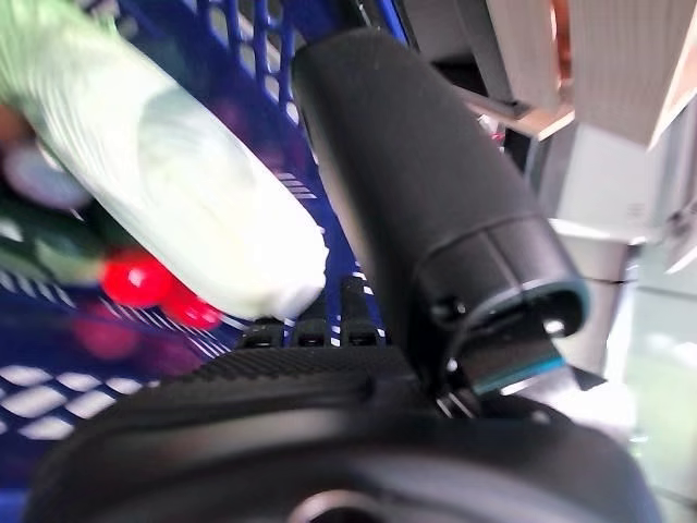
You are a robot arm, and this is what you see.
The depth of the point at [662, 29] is 6.0 in.
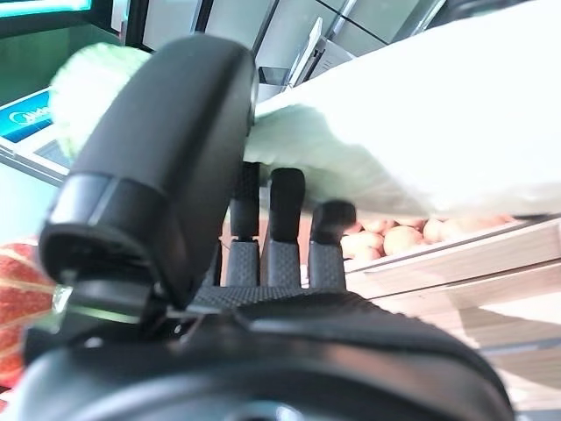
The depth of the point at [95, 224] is 1.8 in.
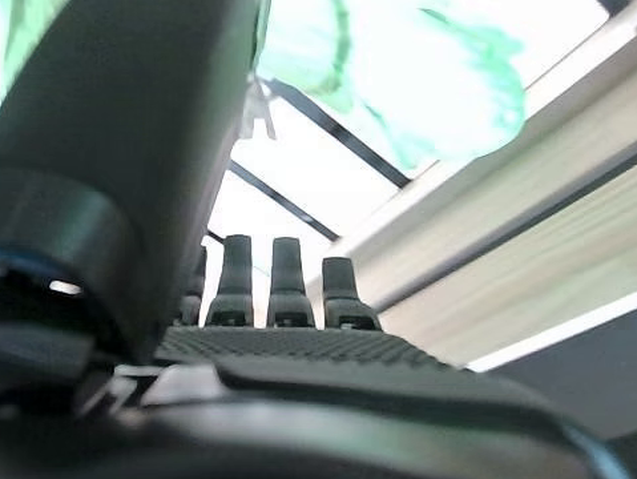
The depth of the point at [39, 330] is 1.8 in.
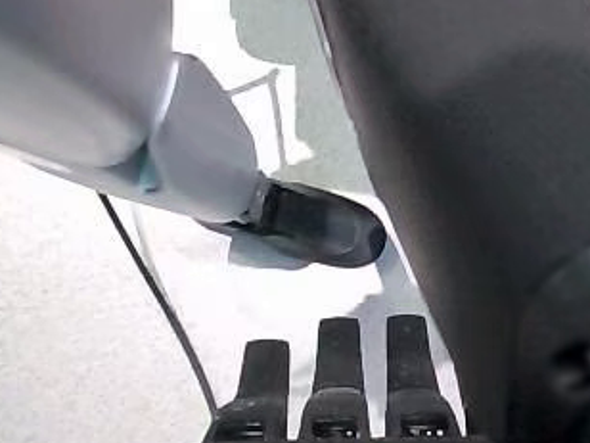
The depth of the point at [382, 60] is 2.9 in.
